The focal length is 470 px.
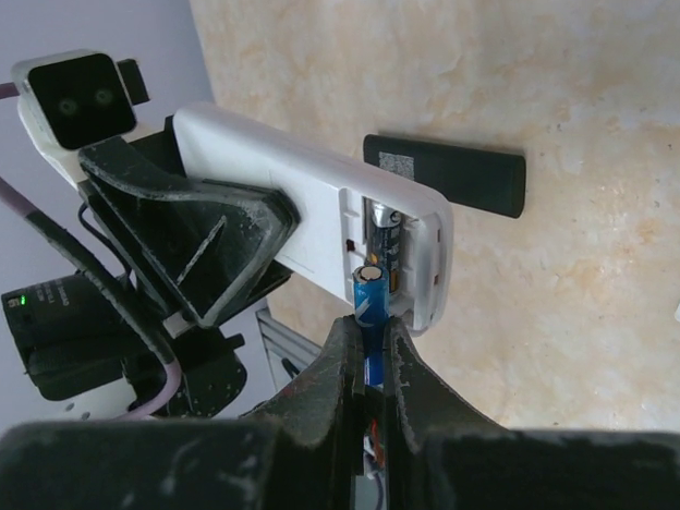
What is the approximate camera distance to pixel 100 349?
28.4 cm

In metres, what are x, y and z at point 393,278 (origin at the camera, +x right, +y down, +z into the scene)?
(0.018, 0.008, 0.156)

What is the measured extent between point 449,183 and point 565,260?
94 millimetres

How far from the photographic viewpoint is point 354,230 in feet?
0.51

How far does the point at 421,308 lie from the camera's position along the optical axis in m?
0.15

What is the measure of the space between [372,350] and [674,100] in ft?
0.62

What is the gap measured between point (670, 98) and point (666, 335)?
0.404 ft

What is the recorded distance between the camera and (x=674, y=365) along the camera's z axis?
23.8 centimetres

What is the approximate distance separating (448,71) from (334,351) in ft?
0.85

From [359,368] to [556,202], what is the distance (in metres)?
0.22

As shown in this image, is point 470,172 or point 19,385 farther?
point 19,385

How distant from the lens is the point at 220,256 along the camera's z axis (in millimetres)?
206

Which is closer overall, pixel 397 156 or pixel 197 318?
pixel 197 318

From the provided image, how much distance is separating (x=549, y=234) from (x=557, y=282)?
0.104 feet

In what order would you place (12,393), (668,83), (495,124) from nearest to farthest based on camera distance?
(668,83) → (495,124) → (12,393)

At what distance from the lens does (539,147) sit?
26.9 centimetres

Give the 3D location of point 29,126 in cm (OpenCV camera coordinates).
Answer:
(-15.3, -6.3, 24.9)

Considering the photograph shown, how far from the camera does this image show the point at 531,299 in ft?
1.01

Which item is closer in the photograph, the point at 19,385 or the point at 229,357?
the point at 229,357

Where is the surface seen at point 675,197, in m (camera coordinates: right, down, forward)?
(0.163, -0.028, 0.213)

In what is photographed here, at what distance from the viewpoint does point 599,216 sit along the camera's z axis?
0.25 metres

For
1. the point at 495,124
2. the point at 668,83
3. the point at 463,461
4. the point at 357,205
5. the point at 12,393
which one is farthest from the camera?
the point at 12,393

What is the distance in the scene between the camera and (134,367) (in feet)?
1.00
